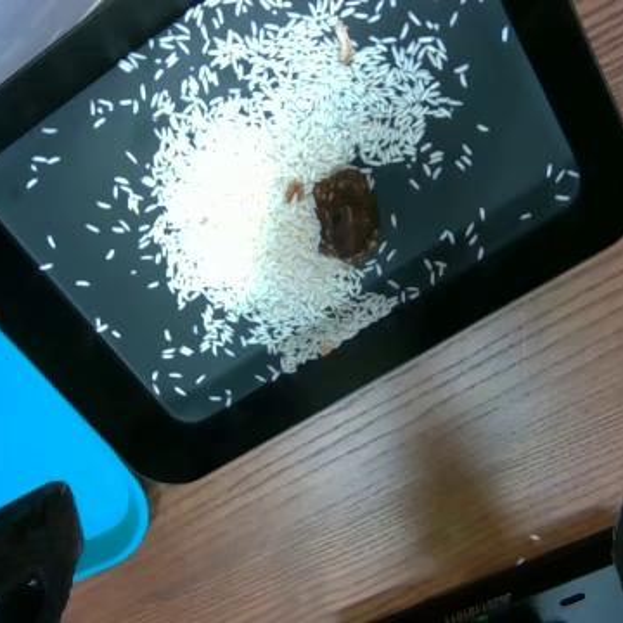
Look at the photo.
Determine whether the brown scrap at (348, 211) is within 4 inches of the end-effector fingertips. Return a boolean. false
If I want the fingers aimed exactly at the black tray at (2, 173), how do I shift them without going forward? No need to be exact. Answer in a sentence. 6 inches left and 1 inch up should do it.
